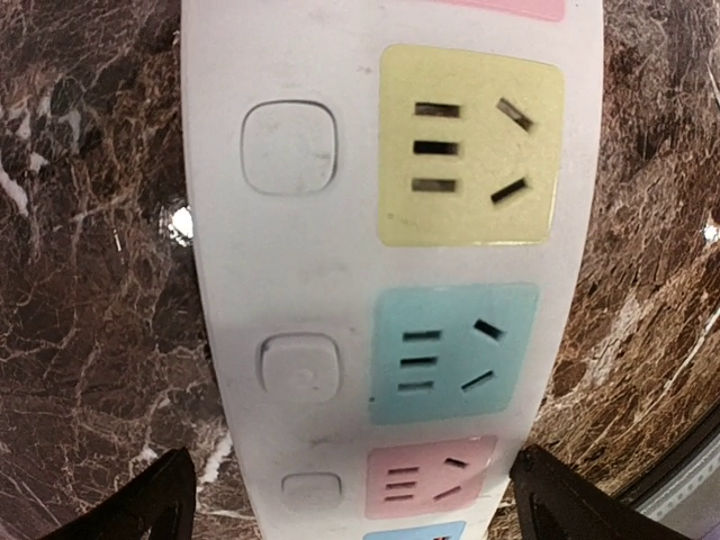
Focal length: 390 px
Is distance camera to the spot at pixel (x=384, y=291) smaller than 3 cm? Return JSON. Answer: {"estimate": false}
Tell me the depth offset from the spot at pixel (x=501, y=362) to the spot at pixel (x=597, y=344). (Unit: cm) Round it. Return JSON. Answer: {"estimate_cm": 4}
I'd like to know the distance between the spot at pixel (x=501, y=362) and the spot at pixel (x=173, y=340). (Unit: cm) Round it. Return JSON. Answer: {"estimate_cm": 9}
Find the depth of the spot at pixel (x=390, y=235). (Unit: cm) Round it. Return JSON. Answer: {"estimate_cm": 6}
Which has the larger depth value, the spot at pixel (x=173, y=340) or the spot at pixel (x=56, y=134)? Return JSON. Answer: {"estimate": "spot at pixel (x=173, y=340)"}
